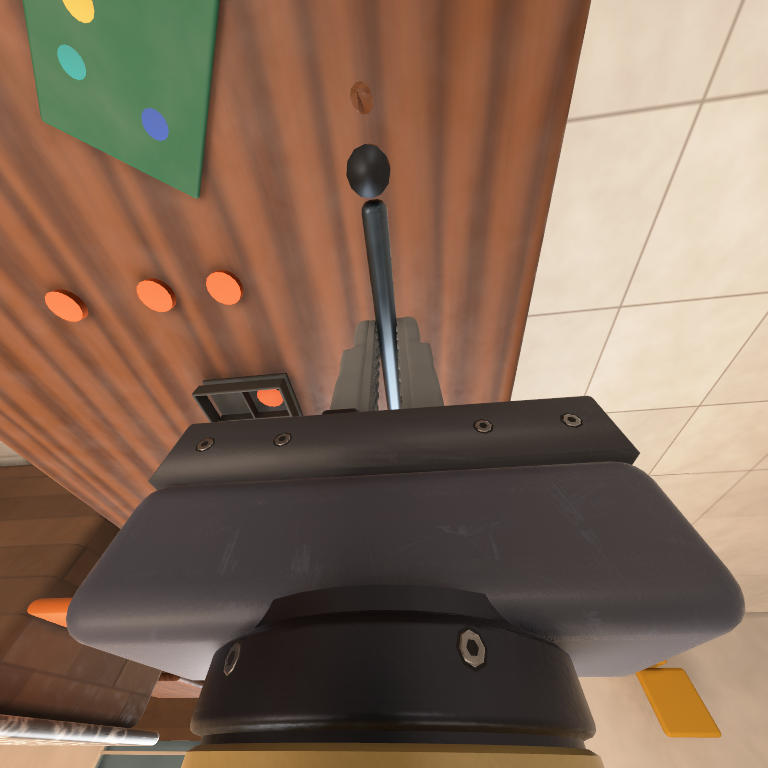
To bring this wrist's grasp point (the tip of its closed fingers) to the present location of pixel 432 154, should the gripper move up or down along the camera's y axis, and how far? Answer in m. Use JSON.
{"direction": "up", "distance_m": 0.171}

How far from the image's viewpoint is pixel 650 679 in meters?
2.940

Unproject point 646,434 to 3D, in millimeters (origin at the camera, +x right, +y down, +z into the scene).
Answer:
(1461, 281, 1619)

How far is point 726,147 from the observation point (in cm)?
86.4

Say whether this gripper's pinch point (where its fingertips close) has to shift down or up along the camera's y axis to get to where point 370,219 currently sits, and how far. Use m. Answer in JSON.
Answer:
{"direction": "up", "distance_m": 0.040}

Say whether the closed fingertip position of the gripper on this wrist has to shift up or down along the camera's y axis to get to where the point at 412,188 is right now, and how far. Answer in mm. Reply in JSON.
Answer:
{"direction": "up", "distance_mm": 152}

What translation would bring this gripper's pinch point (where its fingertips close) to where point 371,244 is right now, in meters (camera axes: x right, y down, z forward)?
(-0.008, -0.033, -0.036)

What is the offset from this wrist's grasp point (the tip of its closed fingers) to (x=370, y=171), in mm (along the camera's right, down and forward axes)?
(-7, -47, -61)

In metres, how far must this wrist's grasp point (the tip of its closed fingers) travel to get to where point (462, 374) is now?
0.255

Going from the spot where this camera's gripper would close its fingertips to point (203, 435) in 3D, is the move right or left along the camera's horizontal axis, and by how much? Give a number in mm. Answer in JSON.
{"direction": "left", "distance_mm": 51}

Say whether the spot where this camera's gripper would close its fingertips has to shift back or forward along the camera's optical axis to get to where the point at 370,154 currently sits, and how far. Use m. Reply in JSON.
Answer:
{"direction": "back", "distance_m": 0.062}

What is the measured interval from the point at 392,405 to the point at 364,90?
0.470 ft

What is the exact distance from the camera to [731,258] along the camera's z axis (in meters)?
1.054

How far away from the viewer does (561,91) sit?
22.8 centimetres

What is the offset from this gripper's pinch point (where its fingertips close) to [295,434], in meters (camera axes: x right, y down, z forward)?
(-0.025, 0.040, -0.086)

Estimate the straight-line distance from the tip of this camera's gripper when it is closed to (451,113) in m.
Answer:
0.212

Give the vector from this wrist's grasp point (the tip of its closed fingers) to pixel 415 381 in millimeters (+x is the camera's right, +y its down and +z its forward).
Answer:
(10, 26, -54)

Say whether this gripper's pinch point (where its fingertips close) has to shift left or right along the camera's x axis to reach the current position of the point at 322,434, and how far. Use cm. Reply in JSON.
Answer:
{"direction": "left", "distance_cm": 1.8}
